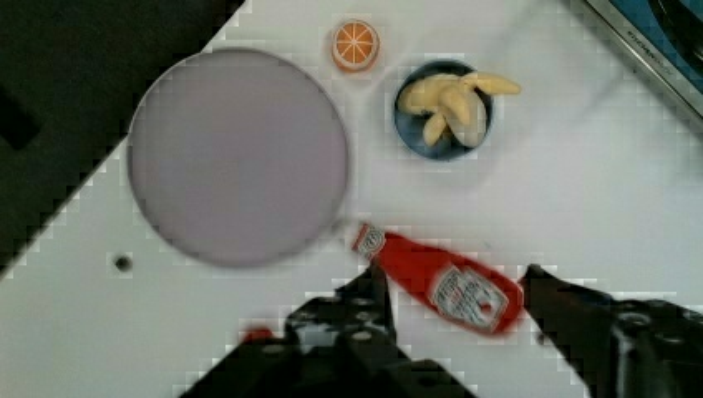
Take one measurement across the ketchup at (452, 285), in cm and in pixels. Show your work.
Physical size ≈ 20.5 cm
Edges: (345, 232), (517, 318)
Size in pixels = √((517 − 345)² + (318 − 232)²) = 192 px
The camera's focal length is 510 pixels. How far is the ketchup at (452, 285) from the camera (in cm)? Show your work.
Depth = focal length × physical size ÷ size in pixels = 510 × 20.5 ÷ 192 = 54.5 cm
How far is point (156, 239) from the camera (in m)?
0.596
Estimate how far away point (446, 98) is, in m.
0.534
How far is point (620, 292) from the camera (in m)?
0.602
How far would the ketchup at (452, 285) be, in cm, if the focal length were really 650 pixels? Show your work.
Depth = focal length × physical size ÷ size in pixels = 650 × 20.5 ÷ 192 = 69.4 cm
